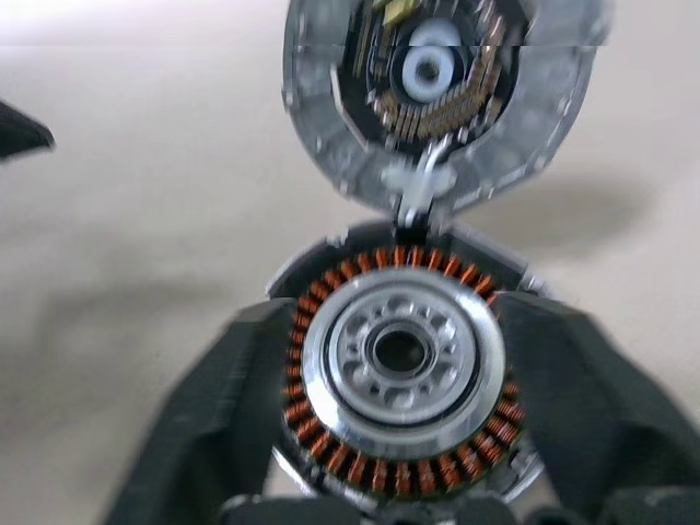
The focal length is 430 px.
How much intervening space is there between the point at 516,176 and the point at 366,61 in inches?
2.31

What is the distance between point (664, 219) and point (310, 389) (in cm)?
14.9

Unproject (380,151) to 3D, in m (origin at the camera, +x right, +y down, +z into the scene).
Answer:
(0.012, -0.037, 0.142)

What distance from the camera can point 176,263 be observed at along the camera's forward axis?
0.618 feet

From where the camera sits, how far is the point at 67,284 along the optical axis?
0.191 m

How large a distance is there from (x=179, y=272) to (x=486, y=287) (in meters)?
0.126

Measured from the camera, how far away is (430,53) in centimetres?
12.8

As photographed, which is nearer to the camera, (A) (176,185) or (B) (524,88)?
(B) (524,88)

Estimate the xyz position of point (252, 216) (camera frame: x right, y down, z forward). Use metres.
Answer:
(-0.042, -0.021, 0.195)

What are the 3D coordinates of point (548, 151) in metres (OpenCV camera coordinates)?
(0.062, -0.034, 0.129)

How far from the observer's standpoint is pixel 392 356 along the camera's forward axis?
13.2 centimetres

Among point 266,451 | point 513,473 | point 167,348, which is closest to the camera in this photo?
point 266,451

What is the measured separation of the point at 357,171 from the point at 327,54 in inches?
1.46

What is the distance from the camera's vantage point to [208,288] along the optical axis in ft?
0.584

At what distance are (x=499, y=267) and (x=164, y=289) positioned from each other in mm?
133

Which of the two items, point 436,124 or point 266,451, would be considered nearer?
point 266,451

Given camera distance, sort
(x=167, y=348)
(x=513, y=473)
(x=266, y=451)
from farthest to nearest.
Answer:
(x=167, y=348) → (x=513, y=473) → (x=266, y=451)

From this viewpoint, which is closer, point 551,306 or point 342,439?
point 551,306

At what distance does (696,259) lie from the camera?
154mm

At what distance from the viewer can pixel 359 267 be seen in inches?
5.63

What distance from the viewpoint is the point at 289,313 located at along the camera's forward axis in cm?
10.8

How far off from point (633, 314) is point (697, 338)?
19 mm

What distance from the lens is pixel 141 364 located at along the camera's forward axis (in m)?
0.163
